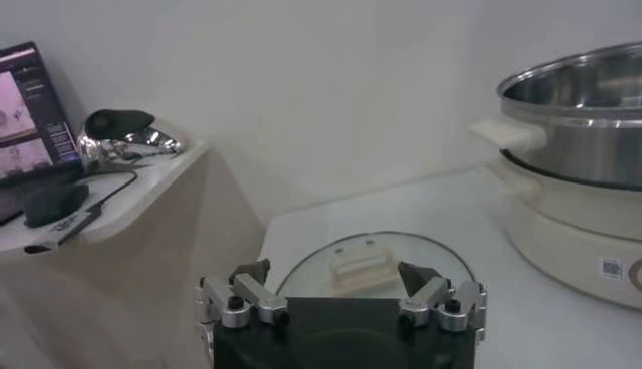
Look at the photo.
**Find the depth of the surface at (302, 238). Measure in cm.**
62.9 centimetres

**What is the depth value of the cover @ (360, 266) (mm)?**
450 millimetres

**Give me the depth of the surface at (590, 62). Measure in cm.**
44.9 centimetres

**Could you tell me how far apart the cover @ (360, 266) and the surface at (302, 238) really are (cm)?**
20.1 centimetres

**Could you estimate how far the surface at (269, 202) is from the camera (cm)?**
74.8 centimetres

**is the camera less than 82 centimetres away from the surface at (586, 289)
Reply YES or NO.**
YES

